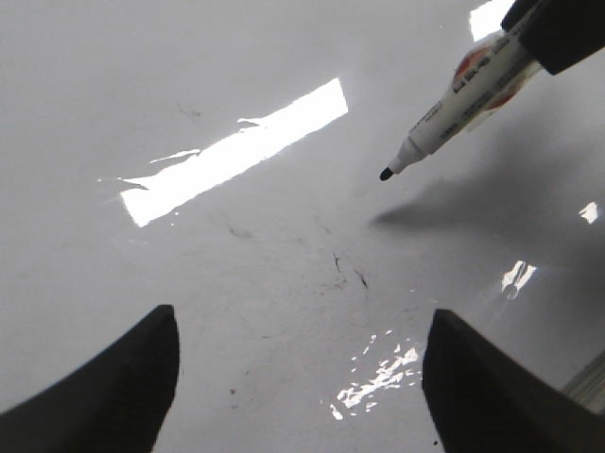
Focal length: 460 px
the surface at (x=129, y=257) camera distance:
21.6 centimeters.
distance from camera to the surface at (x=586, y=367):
23.1 centimeters.
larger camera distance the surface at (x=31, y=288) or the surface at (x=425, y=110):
The surface at (x=425, y=110).
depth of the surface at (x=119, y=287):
21.1 centimeters.
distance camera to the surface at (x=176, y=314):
21.0 centimeters.
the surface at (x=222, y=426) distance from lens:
19.7 centimeters.
